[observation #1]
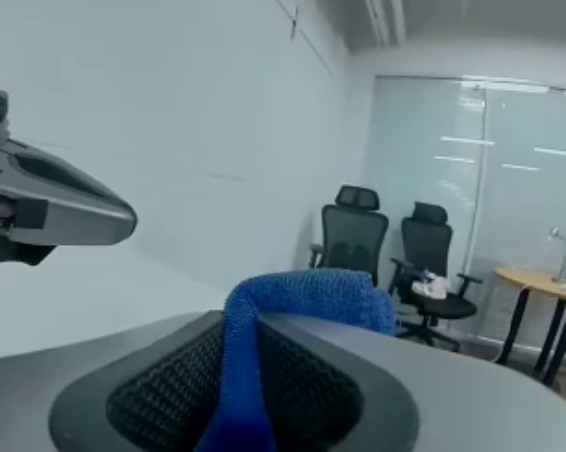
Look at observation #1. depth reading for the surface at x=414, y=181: 2.50 meters
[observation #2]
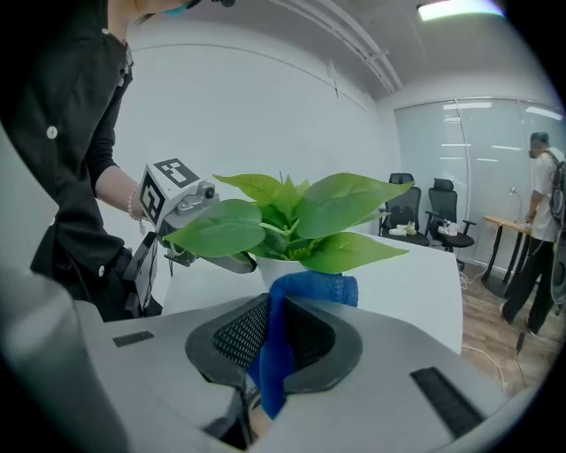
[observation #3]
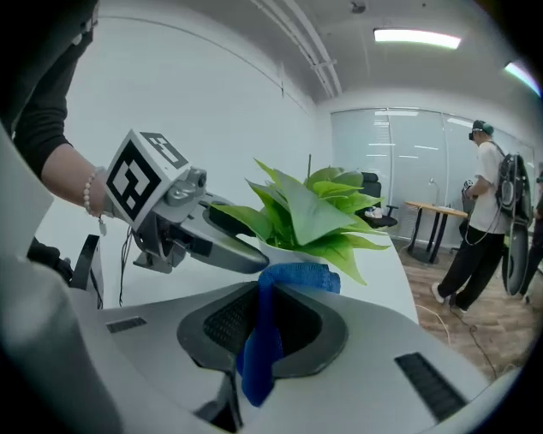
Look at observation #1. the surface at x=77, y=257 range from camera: 0.71 meters
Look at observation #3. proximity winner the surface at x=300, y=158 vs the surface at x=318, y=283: the surface at x=318, y=283
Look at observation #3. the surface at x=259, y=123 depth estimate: 1.03 meters
